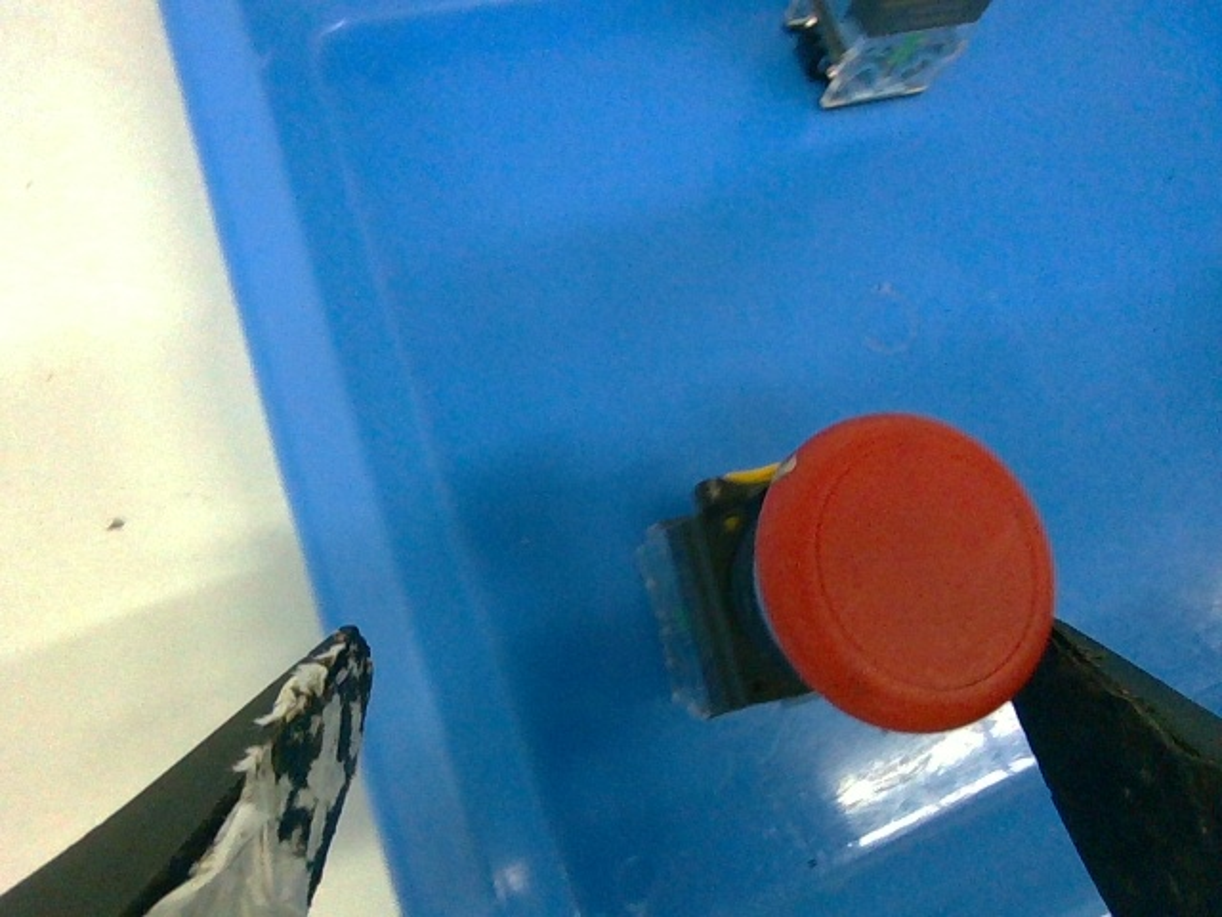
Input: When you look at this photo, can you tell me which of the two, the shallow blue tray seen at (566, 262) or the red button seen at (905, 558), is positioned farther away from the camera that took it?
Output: Looks like the shallow blue tray.
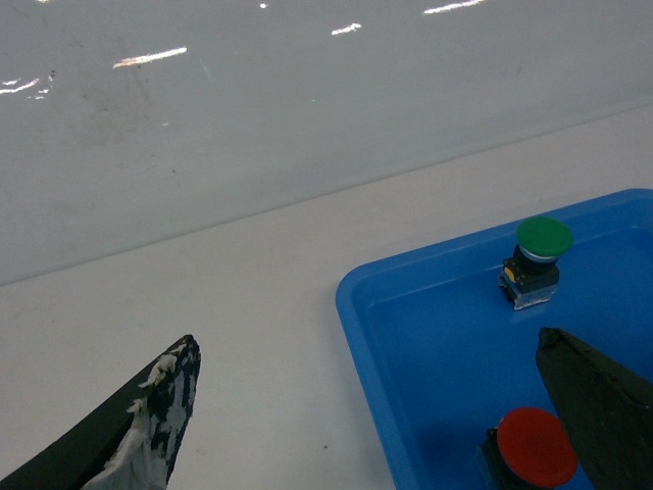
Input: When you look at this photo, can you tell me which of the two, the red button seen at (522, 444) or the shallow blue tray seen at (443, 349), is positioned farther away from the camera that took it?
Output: Looks like the shallow blue tray.
